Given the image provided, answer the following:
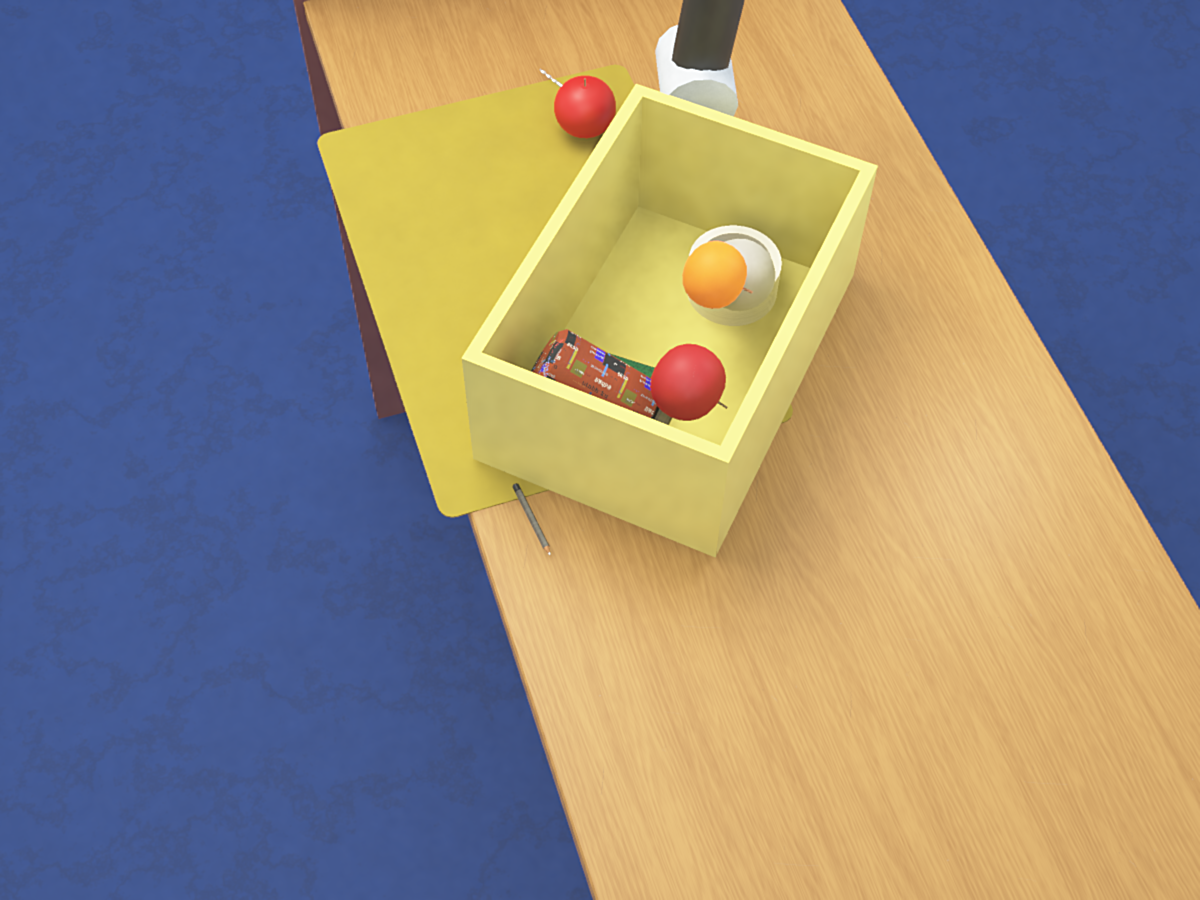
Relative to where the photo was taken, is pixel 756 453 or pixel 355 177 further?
pixel 355 177

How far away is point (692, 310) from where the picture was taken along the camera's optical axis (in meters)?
1.668

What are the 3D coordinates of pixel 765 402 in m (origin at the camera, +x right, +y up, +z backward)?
(0.150, 0.043, -1.441)

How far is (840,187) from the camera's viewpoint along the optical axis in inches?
62.31

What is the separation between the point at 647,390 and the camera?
4.873 ft

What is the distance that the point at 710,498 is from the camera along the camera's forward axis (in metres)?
1.430

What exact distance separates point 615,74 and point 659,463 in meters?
0.629

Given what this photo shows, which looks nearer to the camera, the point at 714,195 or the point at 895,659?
the point at 895,659

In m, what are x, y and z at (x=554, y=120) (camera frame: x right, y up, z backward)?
(-0.052, 0.377, -1.818)

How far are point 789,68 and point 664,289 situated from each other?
1.209 feet

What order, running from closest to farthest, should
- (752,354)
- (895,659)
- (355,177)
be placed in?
(895,659)
(752,354)
(355,177)

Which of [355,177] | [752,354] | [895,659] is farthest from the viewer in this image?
[355,177]

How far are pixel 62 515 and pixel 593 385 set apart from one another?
1424 mm

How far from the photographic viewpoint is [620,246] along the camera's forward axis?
1714mm

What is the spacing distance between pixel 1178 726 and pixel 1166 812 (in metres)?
0.084

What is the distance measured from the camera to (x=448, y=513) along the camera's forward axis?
5.043 feet

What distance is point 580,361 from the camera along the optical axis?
146.6 cm

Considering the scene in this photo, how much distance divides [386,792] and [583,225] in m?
1.089

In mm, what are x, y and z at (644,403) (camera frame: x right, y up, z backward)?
(41, 43, -1479)

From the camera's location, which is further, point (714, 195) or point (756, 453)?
point (714, 195)

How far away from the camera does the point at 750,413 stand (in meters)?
1.397

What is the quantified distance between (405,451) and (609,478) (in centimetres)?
121.8

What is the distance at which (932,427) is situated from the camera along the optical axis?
5.239 ft
